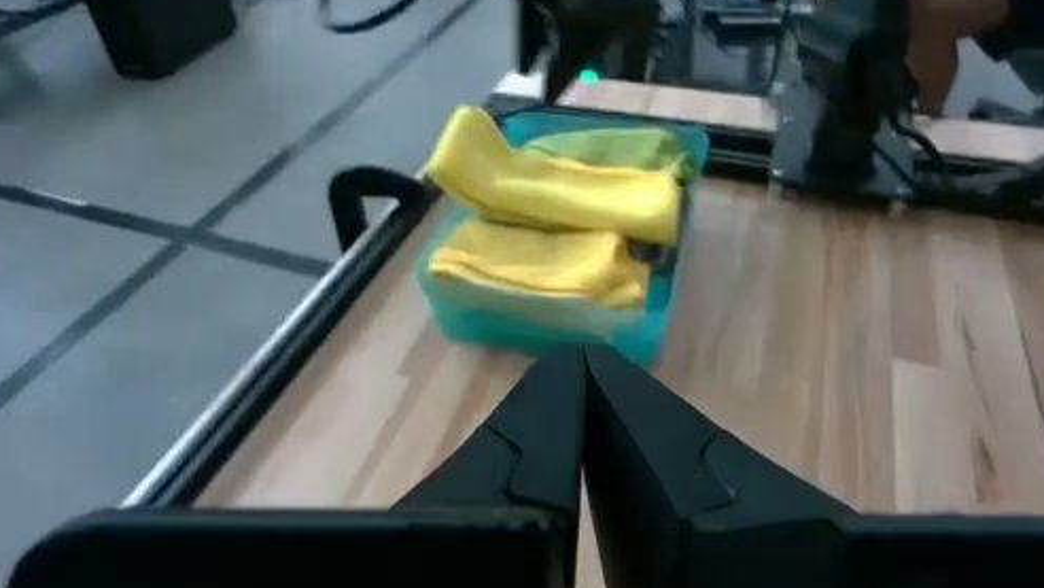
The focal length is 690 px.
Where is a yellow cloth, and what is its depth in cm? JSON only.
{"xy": [520, 187], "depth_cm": 55.8}
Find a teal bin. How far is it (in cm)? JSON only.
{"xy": [489, 317], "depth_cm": 50.1}
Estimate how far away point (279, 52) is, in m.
3.252
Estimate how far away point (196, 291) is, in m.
1.916
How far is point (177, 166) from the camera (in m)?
2.475
